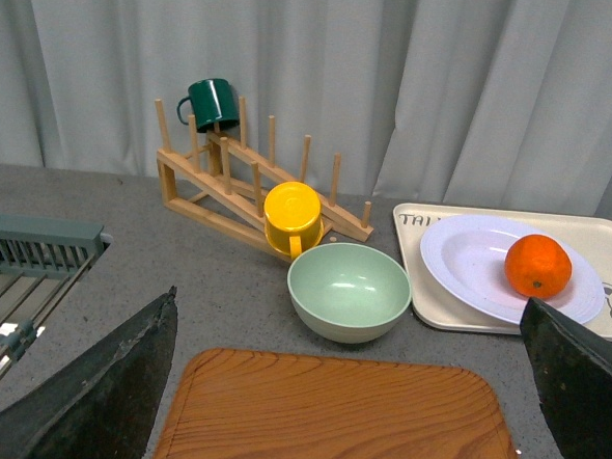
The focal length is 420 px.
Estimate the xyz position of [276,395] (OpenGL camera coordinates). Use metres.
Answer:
(-0.028, -0.156, -0.387)

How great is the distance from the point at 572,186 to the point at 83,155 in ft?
2.829

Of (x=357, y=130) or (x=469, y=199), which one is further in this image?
(x=469, y=199)

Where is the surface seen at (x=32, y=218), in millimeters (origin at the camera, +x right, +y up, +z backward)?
(-409, 16, -617)

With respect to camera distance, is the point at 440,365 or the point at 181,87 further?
the point at 181,87

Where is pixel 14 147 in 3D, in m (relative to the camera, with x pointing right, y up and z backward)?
(-0.535, 0.149, -0.756)

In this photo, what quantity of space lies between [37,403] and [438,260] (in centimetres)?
54.6

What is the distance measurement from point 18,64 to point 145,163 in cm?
24.7

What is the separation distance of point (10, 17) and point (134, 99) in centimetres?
20.8

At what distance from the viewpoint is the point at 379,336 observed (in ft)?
1.411

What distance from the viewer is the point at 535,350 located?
0.092 metres

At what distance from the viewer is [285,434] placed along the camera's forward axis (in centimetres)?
35.5

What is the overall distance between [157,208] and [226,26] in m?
0.302

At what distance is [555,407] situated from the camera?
8.6 cm

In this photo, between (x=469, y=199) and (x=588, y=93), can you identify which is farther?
(x=469, y=199)

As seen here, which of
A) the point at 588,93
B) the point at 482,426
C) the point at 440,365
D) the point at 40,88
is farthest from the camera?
the point at 40,88

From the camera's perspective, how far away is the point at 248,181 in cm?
72.9

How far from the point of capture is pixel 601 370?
0.073 metres

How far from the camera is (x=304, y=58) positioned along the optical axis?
0.626 metres

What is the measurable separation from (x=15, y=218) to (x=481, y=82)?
73.6 centimetres

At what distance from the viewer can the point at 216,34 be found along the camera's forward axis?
63.0 cm

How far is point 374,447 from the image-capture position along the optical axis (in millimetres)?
351

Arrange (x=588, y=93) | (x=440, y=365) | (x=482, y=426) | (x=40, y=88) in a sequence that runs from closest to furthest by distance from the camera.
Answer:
(x=482, y=426) → (x=440, y=365) → (x=588, y=93) → (x=40, y=88)
